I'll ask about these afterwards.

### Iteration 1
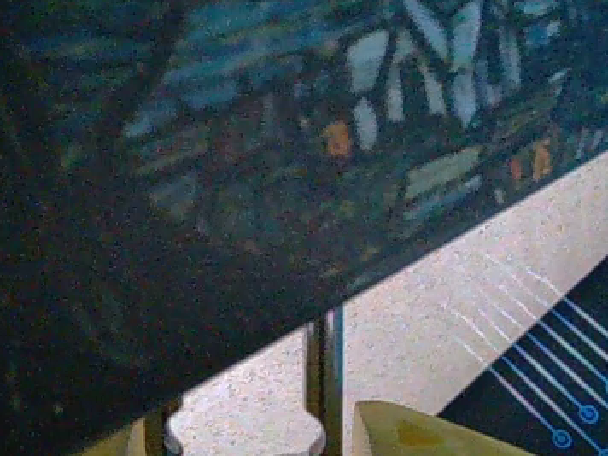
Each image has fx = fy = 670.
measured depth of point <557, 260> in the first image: 603 millimeters.
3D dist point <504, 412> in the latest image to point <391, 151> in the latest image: 733 millimeters.

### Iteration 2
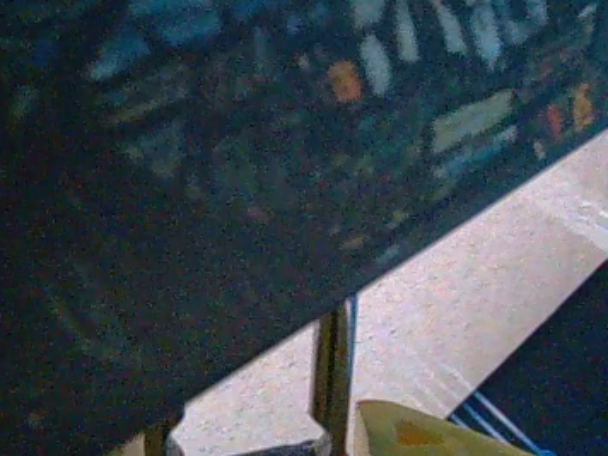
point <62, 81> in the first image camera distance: 38 millimeters.

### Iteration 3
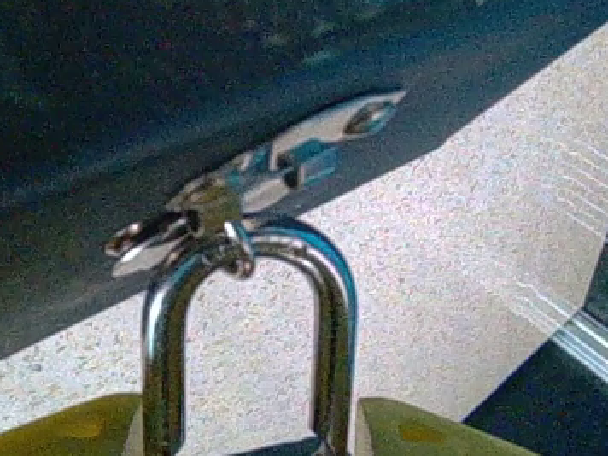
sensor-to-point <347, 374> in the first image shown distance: 458 millimeters.

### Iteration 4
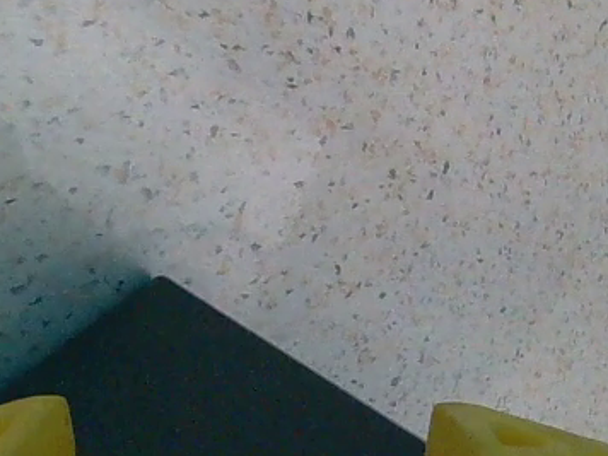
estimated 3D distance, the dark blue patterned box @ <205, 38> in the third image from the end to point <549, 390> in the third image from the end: 799 millimeters.
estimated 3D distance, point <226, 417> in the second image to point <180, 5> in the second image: 350 millimeters.

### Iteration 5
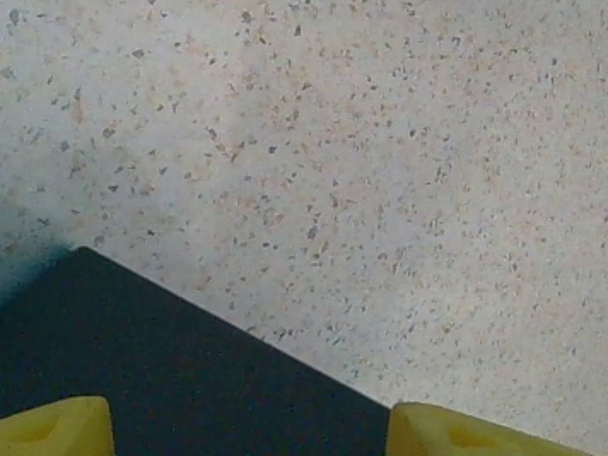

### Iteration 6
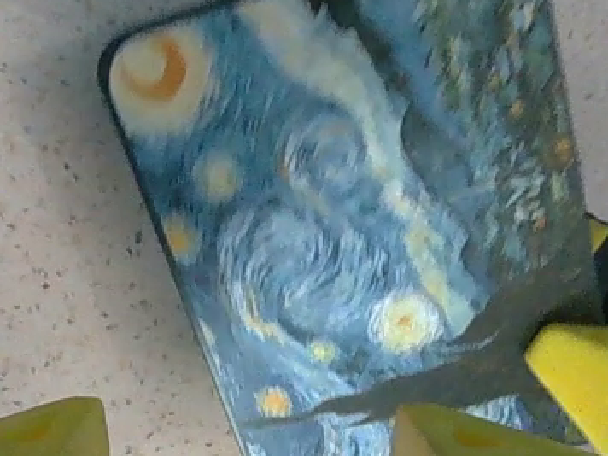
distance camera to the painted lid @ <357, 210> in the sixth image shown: 201 millimeters.
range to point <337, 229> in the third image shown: 351 millimeters.
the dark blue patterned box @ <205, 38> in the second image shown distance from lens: 40 millimeters.
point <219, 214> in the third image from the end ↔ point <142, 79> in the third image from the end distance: 46 millimeters.
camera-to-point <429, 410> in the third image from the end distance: 280 millimeters.
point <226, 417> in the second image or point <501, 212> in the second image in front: Point <226, 417> in the second image.
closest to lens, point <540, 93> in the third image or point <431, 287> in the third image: Point <540, 93> in the third image.
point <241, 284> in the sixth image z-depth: 207 millimeters.
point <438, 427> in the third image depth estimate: 83 millimeters.
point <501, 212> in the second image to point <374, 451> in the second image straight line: 395 millimeters.
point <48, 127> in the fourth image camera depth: 158 millimeters.
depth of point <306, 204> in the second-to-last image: 242 millimeters.
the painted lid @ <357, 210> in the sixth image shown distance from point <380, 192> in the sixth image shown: 9 millimeters.
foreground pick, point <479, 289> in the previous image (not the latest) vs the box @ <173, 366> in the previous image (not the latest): The box @ <173, 366> in the previous image (not the latest).
